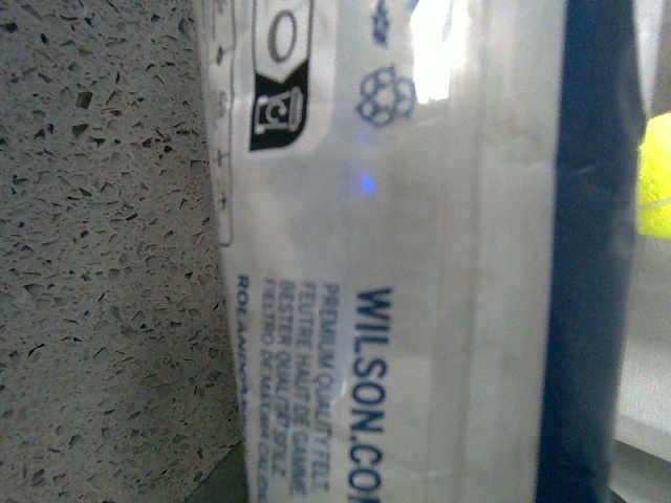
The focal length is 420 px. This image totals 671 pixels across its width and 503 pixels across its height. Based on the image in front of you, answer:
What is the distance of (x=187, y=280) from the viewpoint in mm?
96

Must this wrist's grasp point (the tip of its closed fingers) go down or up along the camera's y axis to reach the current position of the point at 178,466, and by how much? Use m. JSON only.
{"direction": "down", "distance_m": 0.029}

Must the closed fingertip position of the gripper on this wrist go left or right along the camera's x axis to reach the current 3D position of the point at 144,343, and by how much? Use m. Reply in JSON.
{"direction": "left", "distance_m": 0.050}

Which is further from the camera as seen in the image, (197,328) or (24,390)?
(197,328)

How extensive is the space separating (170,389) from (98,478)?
0.074 feet

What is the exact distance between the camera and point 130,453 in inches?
3.65

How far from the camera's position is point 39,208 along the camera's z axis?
0.077 meters

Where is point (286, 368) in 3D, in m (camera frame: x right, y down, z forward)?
(-0.007, 0.015, 0.057)

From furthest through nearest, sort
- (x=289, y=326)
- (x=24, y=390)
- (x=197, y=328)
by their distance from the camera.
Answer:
(x=197, y=328) > (x=24, y=390) > (x=289, y=326)

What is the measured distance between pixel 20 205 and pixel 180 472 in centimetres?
7.0

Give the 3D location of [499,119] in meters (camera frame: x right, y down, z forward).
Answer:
(0.022, -0.019, 0.057)

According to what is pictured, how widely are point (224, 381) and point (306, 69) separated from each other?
0.079m

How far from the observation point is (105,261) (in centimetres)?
8.5

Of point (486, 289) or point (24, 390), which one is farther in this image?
point (24, 390)

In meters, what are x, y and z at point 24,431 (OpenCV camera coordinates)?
(-0.060, 0.034, 0.080)

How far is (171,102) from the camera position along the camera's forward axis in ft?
0.294

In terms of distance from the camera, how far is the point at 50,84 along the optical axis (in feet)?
0.249

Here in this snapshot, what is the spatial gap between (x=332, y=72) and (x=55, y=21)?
0.058m

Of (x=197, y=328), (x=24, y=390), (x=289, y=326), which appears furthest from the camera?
(x=197, y=328)

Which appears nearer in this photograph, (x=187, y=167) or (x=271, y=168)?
(x=271, y=168)

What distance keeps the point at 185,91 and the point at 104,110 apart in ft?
0.057

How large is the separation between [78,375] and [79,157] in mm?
44

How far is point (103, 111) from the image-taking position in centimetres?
8.2

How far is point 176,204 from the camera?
0.093 meters

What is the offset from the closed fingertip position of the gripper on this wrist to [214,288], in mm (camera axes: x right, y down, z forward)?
(-37, -15, 0)

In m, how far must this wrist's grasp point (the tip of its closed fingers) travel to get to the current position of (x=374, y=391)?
0.048

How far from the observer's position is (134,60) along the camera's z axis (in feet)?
0.276
